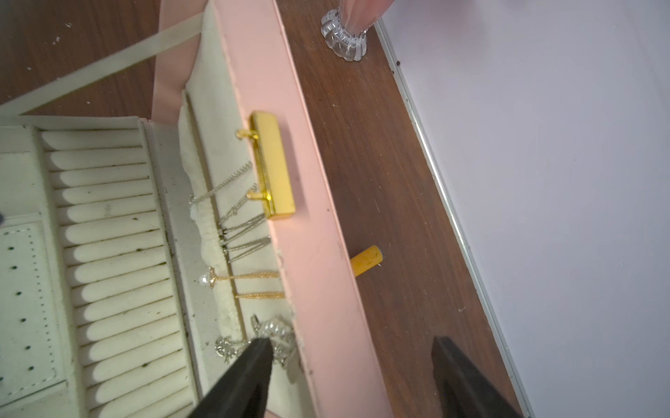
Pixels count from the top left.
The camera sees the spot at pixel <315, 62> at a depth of 41.9 centimetres.
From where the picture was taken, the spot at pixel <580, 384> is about 38.3 centimetres away.
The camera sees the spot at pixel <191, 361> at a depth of 19.3 centimetres.
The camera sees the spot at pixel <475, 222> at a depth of 44.5 centimetres.
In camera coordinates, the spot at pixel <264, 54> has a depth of 9.5 centimetres.
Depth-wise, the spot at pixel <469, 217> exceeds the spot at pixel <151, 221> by 25.6 centimetres.
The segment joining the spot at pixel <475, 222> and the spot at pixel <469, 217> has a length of 1.4 centimetres.
